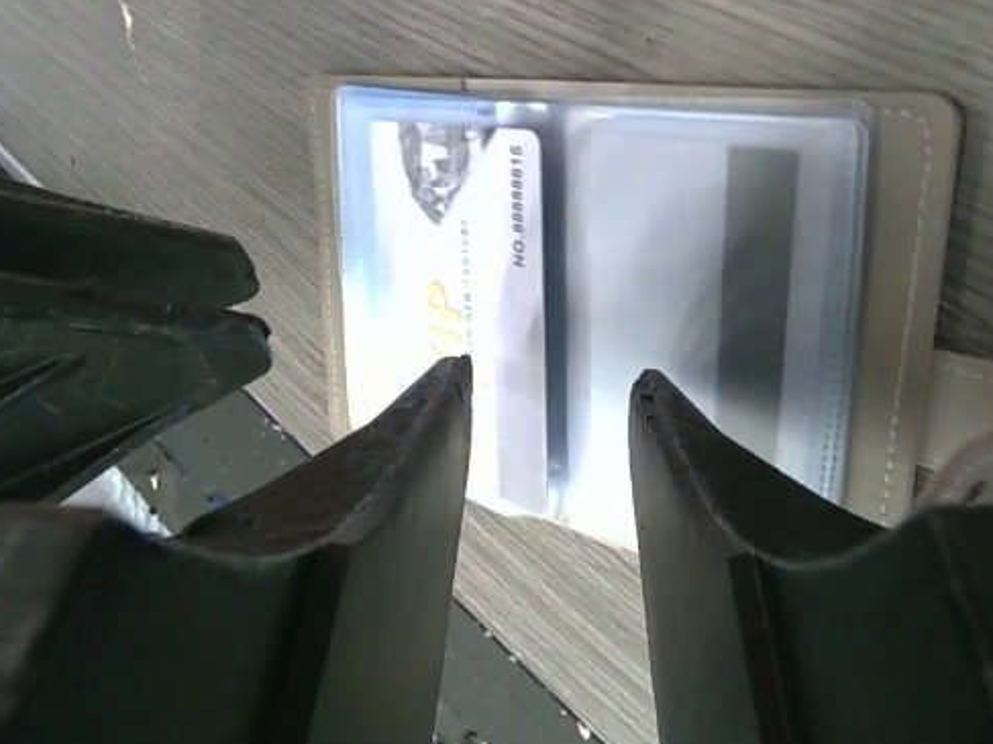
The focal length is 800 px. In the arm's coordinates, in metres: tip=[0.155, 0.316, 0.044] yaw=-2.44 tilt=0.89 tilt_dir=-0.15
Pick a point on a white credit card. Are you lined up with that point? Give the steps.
White credit card: pixel (457, 188)
Going straight down, the gripper lands at: (605, 355)
Offset right in the image ≈ -0.036 m
Offset up in the image ≈ 0.032 m
Image right, in the arm's axes = (cos(yaw), sin(yaw)) = (cos(-2.44), sin(-2.44)) = (-0.764, -0.645)
Image up, in the arm's axes = (-sin(yaw), cos(yaw)) = (0.645, -0.764)
Move = offset right × image right + offset up × image up = -0.036 × (-0.764, -0.645) + 0.032 × (0.645, -0.764) = (0.048, -0.001) m
Goal = tip + move = (0.155, 0.316) + (0.048, -0.001) = (0.203, 0.315) m
Length of the move = √(0.048² + (-0.001)²) = 0.048 m
Lined up (within 0.02 m)? 0.048 ≥ 0.02, so no
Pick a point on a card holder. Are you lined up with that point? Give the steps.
Card holder: pixel (947, 422)
Going straight down, the gripper lands at: (605, 355)
Offset right in the image ≈ 0.063 m
Offset up in the image ≈ 0.000 m
Image right, in the arm's axes = (cos(yaw), sin(yaw)) = (cos(-2.44), sin(-2.44)) = (-0.764, -0.645)
Image up, in the arm's axes = (-sin(yaw), cos(yaw)) = (0.645, -0.764)
Move = offset right × image right + offset up × image up = 0.063 × (-0.764, -0.645) + 0.000 × (0.645, -0.764) = (-0.048, -0.041) m
Goal = tip + move = (0.155, 0.316) + (-0.048, -0.041) = (0.107, 0.275) m
Length of the move = √((-0.048)² + (-0.041)²) = 0.063 m
Lined up (within 0.02 m)? 0.063 ≥ 0.02, so no
